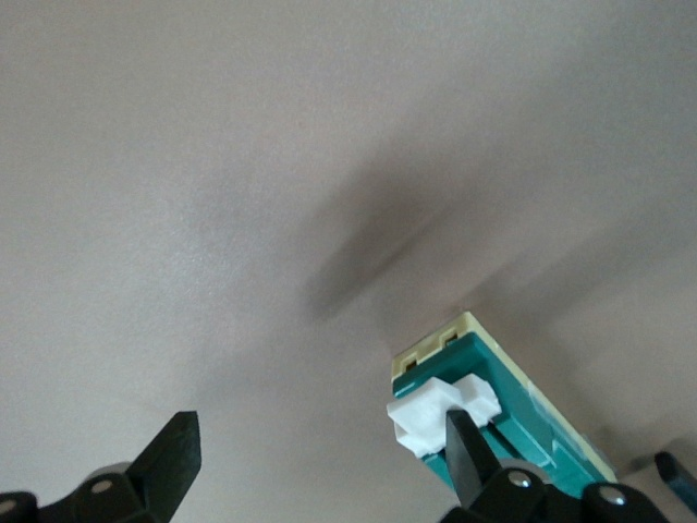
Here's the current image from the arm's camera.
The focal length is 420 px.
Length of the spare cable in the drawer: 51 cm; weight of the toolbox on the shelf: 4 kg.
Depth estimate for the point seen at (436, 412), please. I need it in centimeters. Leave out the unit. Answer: 14.8
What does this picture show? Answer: It shows a black robot gripper beside a teal and cream object with a white piece on it, against a plain grey surface.
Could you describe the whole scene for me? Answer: Two black gripper fingers reach in from the bottom of the view over a plain, pale grey surface. Near the right-hand finger is a teal and cream box-like object with a crumpled-looking white piece against it. Soft, blurry shadows stretch across the surface toward the upper right.
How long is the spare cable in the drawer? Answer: 51 cm
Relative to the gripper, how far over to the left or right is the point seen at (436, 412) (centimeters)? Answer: 4.1 right
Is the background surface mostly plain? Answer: Yes, it is a plain greyish surface with only soft shadows on it.
